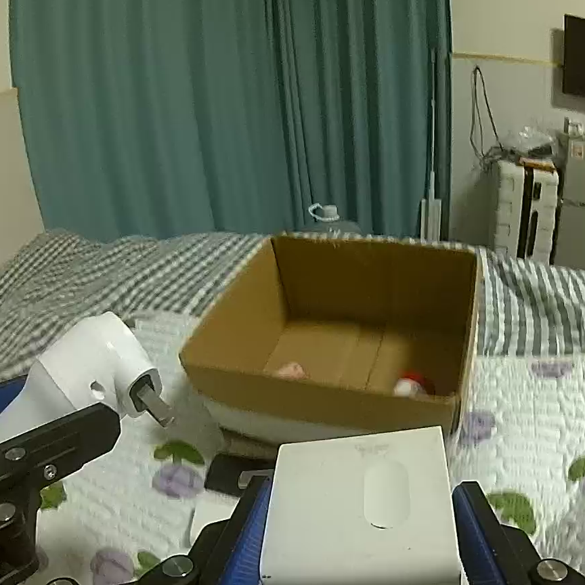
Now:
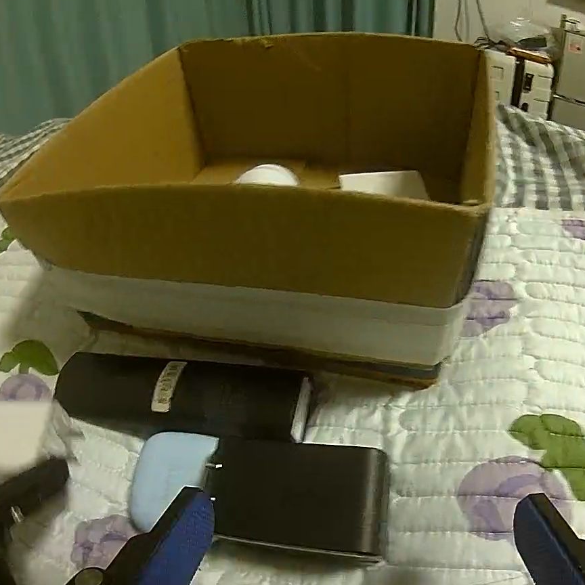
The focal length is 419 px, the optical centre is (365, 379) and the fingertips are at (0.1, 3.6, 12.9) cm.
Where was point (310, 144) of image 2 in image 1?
[362, 311]
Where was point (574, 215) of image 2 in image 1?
[540, 359]
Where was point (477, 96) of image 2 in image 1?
[473, 287]
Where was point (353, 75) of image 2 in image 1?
[393, 270]
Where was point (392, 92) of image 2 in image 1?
[418, 282]
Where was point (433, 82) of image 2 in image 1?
[445, 276]
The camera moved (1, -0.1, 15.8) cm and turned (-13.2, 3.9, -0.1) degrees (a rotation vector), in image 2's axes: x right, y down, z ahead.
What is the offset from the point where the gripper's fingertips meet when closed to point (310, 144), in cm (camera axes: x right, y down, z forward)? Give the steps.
In image 1: (362, 311)
Lens distortion: too large to triangulate
Estimated depth ~ 27.5 cm
Right of the camera ~ -4.1 cm
Down from the camera ~ -17.5 cm
From the fingertips = (right, down, depth) - fingertips = (-4.1, -17.5, 27.5) - (0.1, 3.6, 12.9) = (-4.2, -21.1, 14.6) cm
Between the fingers? no
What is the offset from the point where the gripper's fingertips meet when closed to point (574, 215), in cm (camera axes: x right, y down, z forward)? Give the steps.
In image 1: (540, 359)
Lens distortion: too large to triangulate
Estimated depth ~ 25.2 cm
Right of the camera ~ 14.7 cm
Down from the camera ~ -11.5 cm
From the fingertips = (right, down, depth) - fingertips = (14.7, -11.5, 25.2) - (0.1, 3.6, 12.9) = (14.6, -15.1, 12.3) cm
Between the fingers? no
